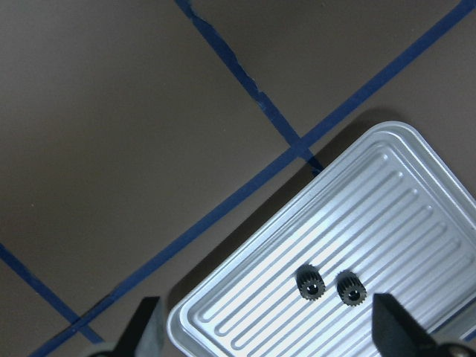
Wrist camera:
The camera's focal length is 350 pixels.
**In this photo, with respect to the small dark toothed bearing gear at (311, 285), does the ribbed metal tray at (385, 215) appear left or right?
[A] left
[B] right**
B

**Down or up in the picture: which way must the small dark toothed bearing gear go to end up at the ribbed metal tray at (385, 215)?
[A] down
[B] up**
B

